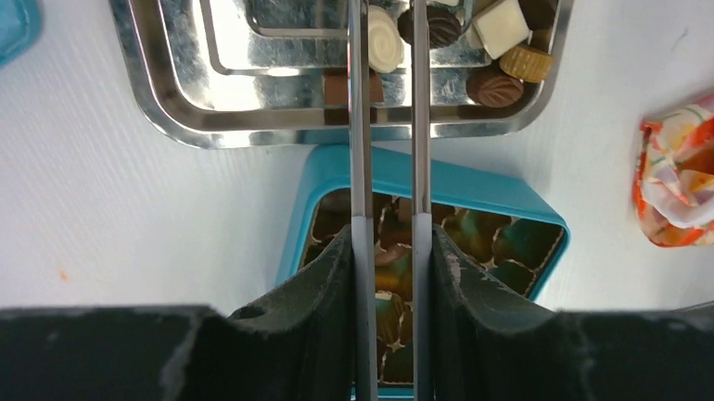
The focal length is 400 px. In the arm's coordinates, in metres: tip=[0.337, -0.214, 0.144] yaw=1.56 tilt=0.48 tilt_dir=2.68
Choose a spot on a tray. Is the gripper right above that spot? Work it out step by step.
Tray: pixel (229, 20)
Spot straight below the gripper: (352, 127)
Gap right in the image ≈ -0.064 m
Gap up in the image ≈ 0.064 m
Image right, in the arm's axes = (cos(yaw), sin(yaw)) = (cos(1.56), sin(1.56)) = (0.011, 1.000)
Image up, in the arm's axes = (-sin(yaw), cos(yaw)) = (-1.000, 0.011)
Move = gap right * image right + gap up * image up = -0.064 * (0.011, 1.000) + 0.064 * (-1.000, 0.011) = (-0.065, -0.063) m
Goal = tip + move = (0.337, -0.214) + (-0.065, -0.063) = (0.272, -0.277) m
Distance to move = sqrt((-0.065)^2 + (-0.063)^2) = 0.091 m
Lined up (within 0.02 m)? 0.091 >= 0.02, so no
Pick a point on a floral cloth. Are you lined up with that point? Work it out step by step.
Floral cloth: pixel (691, 137)
Spot straight below the gripper: (352, 127)
Gap right in the image ≈ 0.266 m
Gap up in the image ≈ -0.027 m
Image right, in the arm's axes = (cos(yaw), sin(yaw)) = (cos(1.56), sin(1.56)) = (0.011, 1.000)
Image up, in the arm's axes = (-sin(yaw), cos(yaw)) = (-1.000, 0.011)
Move = gap right * image right + gap up * image up = 0.266 * (0.011, 1.000) + (-0.027) * (-1.000, 0.011) = (0.030, 0.266) m
Goal = tip + move = (0.337, -0.214) + (0.030, 0.266) = (0.367, 0.052) m
Distance to move = sqrt(0.030^2 + 0.266^2) = 0.268 m
Lined up (within 0.02 m)? 0.268 >= 0.02, so no
